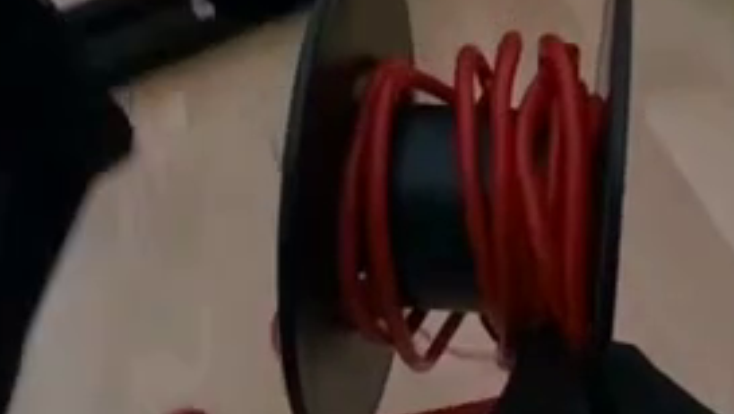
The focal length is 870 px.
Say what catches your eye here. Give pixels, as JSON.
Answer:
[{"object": "red-orange cord", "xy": [474, 184]}]

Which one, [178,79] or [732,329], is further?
[178,79]

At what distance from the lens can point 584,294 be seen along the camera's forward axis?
10.0 centimetres

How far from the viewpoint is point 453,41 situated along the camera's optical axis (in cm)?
46.6

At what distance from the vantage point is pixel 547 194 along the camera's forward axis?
0.338 feet

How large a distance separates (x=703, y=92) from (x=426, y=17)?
0.544 feet

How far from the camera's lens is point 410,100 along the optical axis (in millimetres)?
120

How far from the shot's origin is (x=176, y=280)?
42.5cm

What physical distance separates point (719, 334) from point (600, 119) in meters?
0.236

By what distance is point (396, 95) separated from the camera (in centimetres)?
11.6

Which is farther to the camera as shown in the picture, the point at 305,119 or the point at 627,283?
the point at 627,283

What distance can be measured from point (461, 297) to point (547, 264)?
15 mm

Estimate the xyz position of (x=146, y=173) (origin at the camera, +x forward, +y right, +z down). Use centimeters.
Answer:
(48.0, -11.2, -1.7)

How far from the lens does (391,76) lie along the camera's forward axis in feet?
0.384

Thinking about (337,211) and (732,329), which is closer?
(337,211)

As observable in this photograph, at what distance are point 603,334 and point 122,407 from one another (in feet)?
1.068

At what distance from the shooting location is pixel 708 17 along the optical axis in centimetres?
41.3

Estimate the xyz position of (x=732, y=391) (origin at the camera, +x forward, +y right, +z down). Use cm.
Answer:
(29.6, 13.2, 6.7)
